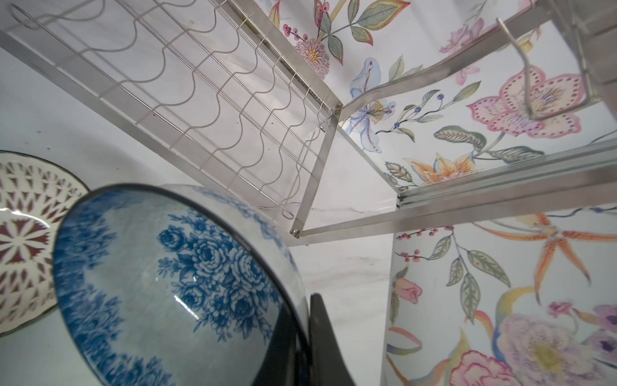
### How far away from the viewer does point <335, 124> sit? I need it in millimetres. No need to be exact.
About 410 mm

### Camera-to-point <175, 218> range? I need it in millimetres. No need to be exact.
About 112 mm

### What is the depth value of point <441, 119>? I need it in millimetres. No need to be exact.
About 480 mm

### What's the range from the camera to point <227, 345>? I need it in millimetres. No need to be exact.
About 122 mm

### Point <441, 119> and point <335, 124>: distance? I need it in millimetres. No need to be exact.
About 259 mm

### farther from camera: point <131, 316> or point <443, 174>?
Point <443, 174>

### How far is point <492, 361> from me, looking through this camera? I need it in millimetres. No need to be exact.
About 372 mm

### How far is it from point <175, 218> over to point <131, 316>? I need it in millimetres. No need to be exact.
About 56 mm

